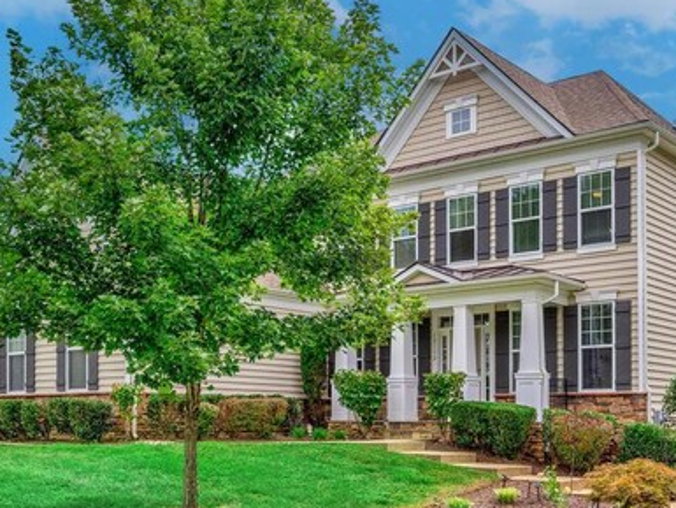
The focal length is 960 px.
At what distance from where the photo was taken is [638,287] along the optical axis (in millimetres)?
17820

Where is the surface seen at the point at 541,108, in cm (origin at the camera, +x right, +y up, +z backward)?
(414, 296, -1952)

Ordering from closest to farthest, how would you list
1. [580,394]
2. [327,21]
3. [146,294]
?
1. [146,294]
2. [327,21]
3. [580,394]

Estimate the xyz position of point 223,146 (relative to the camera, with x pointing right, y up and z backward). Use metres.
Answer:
(-1.20, 1.13, -10.31)

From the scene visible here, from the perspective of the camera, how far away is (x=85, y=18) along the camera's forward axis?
10911mm

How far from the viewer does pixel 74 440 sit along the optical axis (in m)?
19.7

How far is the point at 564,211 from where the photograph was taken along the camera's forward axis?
1908 centimetres

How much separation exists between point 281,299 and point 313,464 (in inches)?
345

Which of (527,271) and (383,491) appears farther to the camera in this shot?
(527,271)

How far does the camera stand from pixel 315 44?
1076 centimetres

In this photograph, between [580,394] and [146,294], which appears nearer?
[146,294]

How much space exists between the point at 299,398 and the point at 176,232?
13.6m

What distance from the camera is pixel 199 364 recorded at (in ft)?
28.6

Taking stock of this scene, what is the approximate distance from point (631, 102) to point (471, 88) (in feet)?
11.8

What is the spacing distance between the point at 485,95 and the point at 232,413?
28.2 ft

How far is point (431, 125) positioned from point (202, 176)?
12.0 meters

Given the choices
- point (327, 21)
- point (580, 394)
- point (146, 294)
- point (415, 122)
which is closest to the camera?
point (146, 294)

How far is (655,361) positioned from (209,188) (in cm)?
1088

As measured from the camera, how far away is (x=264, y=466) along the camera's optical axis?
13481 millimetres

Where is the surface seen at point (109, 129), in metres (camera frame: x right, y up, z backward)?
(-2.18, 1.19, -9.43)

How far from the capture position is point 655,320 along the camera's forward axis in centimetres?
1809

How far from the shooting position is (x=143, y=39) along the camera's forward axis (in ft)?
32.0

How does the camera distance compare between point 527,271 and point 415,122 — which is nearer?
point 527,271
